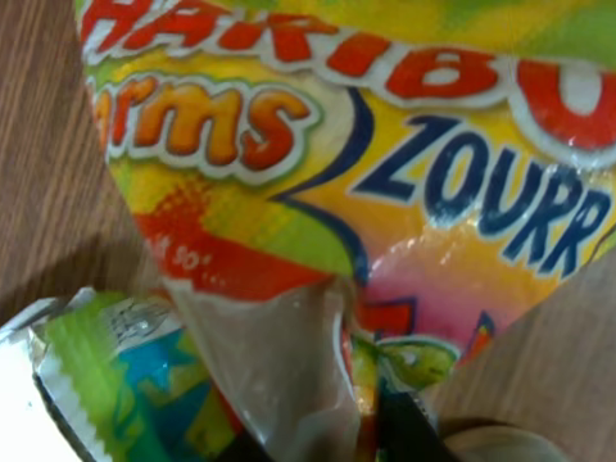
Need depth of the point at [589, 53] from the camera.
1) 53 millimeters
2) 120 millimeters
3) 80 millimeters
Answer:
2
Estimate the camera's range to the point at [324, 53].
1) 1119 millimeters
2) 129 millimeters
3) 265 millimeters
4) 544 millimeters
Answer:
2
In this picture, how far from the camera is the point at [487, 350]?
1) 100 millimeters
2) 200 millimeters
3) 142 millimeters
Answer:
3
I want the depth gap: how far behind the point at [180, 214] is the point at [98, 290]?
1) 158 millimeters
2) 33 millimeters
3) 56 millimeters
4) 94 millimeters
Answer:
2
